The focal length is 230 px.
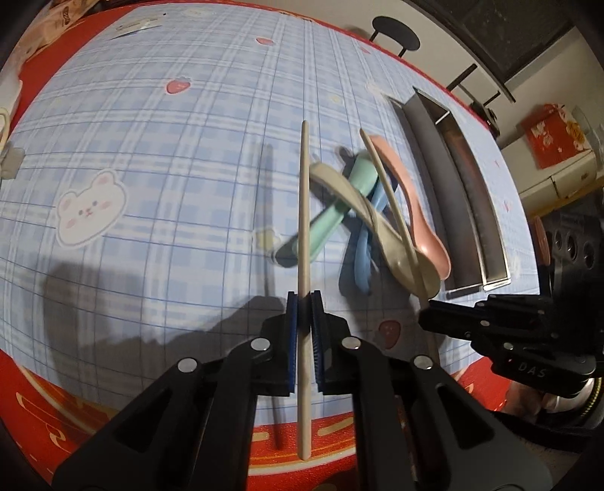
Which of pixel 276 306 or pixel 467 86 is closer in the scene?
pixel 276 306

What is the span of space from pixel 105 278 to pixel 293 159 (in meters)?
0.164

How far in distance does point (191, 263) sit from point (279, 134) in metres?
0.127

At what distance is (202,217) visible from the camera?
0.463 ft

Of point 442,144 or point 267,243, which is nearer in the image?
point 267,243

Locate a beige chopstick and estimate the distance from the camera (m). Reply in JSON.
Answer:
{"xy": [304, 211], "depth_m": 0.135}

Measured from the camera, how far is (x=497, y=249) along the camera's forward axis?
8.82 inches

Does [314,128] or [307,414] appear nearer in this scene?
[307,414]

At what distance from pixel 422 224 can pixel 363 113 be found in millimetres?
152

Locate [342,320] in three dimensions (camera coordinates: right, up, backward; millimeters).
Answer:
(18, -34, -96)

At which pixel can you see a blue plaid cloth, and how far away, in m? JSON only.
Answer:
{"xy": [150, 188], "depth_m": 0.132}

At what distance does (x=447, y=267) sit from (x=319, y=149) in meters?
0.157

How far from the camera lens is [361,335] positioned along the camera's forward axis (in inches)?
6.17

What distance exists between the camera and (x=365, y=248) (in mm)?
166

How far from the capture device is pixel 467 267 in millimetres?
197

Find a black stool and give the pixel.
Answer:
(396, 34)

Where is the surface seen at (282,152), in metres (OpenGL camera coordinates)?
(-0.016, 0.073, -0.179)

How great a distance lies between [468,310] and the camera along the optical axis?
13.1 centimetres

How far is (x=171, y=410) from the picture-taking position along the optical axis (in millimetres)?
44

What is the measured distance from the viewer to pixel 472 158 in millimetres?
256
